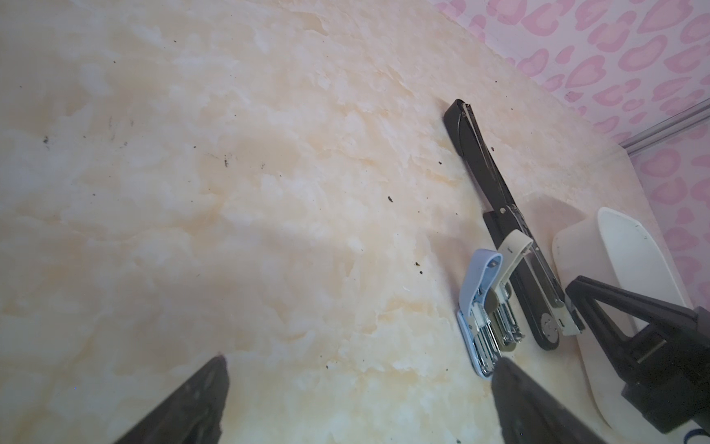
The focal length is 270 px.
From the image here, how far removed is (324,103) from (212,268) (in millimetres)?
178

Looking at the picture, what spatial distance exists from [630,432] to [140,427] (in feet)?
1.360

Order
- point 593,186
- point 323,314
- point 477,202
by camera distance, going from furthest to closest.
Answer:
point 593,186 > point 477,202 > point 323,314

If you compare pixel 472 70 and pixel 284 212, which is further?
pixel 472 70

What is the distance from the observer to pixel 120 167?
0.173m

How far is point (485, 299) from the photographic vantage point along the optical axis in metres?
0.261

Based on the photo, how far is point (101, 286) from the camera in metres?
0.150

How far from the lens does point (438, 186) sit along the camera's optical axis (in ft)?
1.015

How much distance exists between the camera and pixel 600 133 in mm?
661

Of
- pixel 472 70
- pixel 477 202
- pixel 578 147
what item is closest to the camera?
pixel 477 202

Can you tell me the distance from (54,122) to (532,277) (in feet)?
1.350

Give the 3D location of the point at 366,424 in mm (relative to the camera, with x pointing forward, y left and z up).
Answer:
(189, -8, -129)

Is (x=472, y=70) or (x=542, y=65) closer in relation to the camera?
(x=472, y=70)

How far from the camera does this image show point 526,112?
0.498m

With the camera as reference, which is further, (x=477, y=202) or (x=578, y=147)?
(x=578, y=147)

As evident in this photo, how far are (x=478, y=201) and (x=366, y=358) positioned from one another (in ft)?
0.743

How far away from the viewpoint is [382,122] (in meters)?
0.303

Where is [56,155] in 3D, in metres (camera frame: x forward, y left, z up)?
(0.160, 0.174, 0.036)

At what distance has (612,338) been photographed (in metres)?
0.246

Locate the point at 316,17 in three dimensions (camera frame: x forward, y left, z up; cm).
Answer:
(31.3, 4.5, 22.2)

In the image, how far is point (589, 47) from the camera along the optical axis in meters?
0.545

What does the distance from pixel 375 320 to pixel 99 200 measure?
195 mm

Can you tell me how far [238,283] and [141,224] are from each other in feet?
0.217
